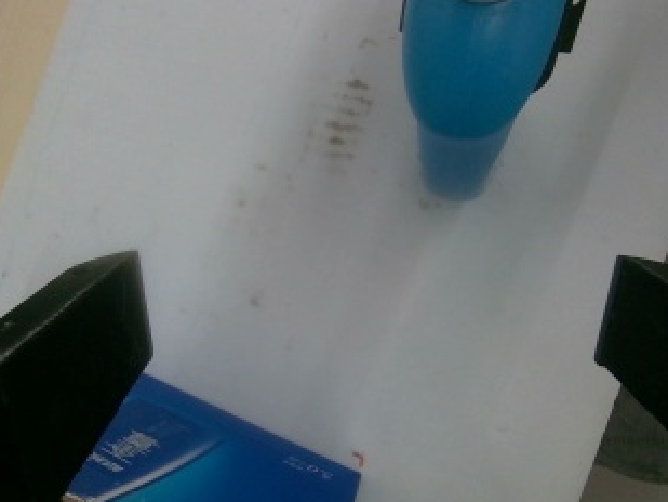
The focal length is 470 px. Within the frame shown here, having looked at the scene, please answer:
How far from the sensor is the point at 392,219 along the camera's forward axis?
344 millimetres

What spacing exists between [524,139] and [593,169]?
0.166 feet

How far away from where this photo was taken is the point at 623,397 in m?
0.391

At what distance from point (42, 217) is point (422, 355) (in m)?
0.332

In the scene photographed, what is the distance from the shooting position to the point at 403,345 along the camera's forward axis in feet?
1.105

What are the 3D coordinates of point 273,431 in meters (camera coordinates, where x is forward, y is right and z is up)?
(0.346, -0.045, -0.134)

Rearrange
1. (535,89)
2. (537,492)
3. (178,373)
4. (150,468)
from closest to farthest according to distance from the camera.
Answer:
(535,89)
(150,468)
(537,492)
(178,373)

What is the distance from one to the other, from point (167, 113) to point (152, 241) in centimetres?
10.4

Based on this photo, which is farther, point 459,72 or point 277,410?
point 277,410

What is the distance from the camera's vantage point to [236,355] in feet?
1.164

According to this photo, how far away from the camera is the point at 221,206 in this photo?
36.6 cm

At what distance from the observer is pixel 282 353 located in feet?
1.147

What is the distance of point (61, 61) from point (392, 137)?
0.292 m

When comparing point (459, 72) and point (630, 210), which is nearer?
point (459, 72)

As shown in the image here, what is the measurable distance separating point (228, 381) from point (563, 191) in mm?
279

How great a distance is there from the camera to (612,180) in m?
0.323

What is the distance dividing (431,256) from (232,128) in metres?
0.183

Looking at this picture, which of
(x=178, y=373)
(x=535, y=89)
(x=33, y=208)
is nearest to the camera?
(x=535, y=89)

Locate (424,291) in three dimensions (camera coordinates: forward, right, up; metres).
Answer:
(0.337, 0.065, -0.029)

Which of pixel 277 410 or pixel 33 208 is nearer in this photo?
pixel 277 410

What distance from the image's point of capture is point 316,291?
349mm

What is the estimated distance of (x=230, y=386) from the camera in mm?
354

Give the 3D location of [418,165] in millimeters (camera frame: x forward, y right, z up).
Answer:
(344, 61, 62)
